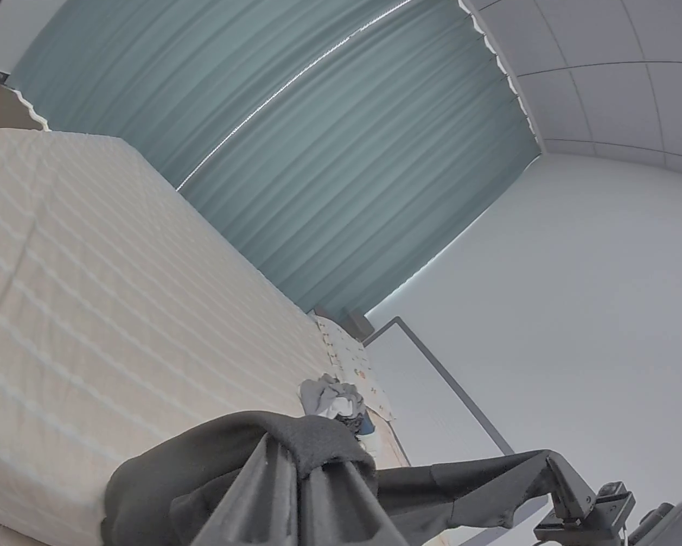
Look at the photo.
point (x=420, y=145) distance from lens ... 198.2 centimetres
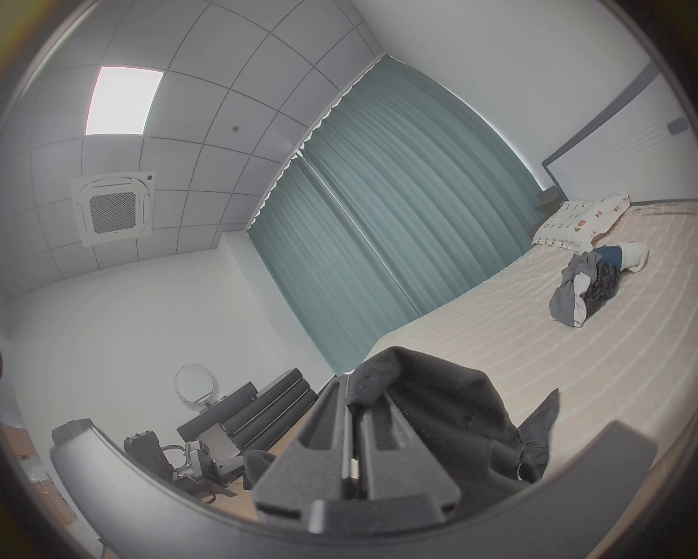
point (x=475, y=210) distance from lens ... 146.5 centimetres
